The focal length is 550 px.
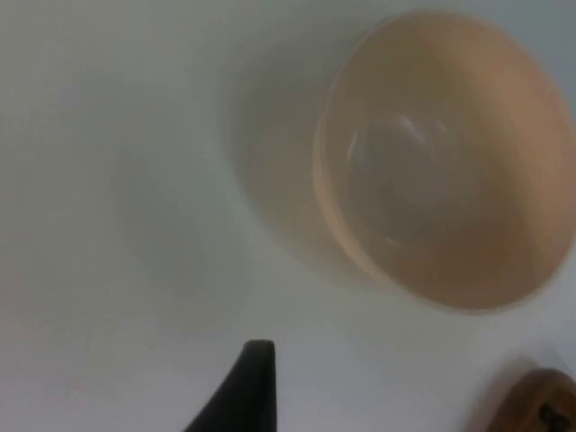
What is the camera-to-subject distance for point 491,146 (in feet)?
1.014

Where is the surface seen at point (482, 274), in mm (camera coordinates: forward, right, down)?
(285, 98, 25)

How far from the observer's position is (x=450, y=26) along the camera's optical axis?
0.263m

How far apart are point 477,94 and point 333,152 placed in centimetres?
8.2

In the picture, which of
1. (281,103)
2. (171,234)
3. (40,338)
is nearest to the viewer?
(40,338)

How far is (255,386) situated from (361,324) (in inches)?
8.42

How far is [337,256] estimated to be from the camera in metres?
0.303

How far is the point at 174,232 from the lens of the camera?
0.277 meters

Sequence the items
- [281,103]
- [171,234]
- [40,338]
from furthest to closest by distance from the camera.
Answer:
[281,103], [171,234], [40,338]

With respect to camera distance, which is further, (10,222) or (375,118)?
(375,118)

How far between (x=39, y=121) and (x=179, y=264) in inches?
3.72

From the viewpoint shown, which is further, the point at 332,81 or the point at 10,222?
the point at 332,81

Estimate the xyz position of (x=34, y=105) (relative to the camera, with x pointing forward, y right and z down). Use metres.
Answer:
(0.265, -0.122, -0.057)

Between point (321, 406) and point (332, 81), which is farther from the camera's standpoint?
point (332, 81)

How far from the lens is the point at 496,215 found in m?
0.308

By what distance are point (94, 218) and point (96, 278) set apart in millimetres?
29

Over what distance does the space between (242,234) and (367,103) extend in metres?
0.098

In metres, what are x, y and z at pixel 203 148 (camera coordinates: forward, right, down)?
(0.288, -0.046, -0.040)

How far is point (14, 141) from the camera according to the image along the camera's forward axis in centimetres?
26.0

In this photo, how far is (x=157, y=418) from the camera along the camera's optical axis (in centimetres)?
26.2

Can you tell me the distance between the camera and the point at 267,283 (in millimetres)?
288

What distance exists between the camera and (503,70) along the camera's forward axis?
0.280 metres

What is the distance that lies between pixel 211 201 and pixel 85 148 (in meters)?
0.065
